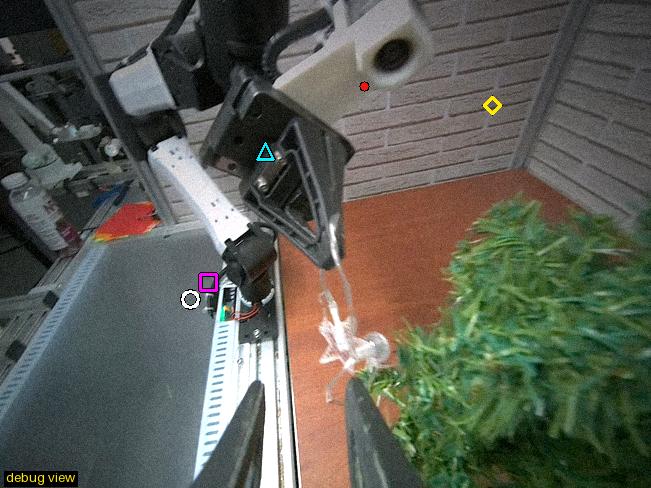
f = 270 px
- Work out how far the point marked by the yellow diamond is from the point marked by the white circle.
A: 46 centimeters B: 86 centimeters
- B
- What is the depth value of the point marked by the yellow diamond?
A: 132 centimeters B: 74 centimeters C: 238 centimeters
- B
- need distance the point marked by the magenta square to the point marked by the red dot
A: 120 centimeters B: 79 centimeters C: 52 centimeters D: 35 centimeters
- C
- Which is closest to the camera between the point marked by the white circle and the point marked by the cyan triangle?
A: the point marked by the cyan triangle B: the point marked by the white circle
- A
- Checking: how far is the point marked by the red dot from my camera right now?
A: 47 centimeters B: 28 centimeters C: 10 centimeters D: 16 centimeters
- D
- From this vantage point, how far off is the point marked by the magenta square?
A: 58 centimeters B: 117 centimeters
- A
